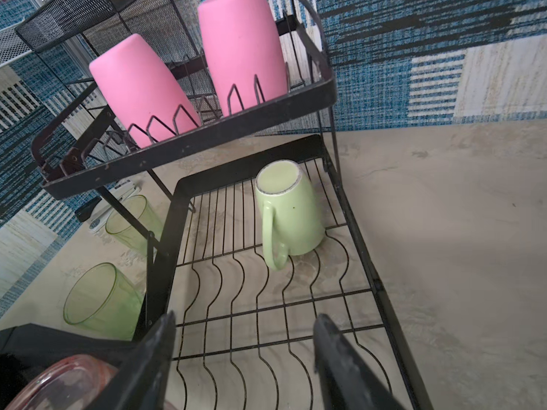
Give the sideways direction in the photo in which the green mug must be moved to align with the gripper. left
In the photo, is the pink cup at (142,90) further right or further left than the green mug? left
Judging by the image, which way, down or up, should the green mug go to reach the pink cup? up
fingertips short of the pink cup after moving the gripper 400 mm forward? No
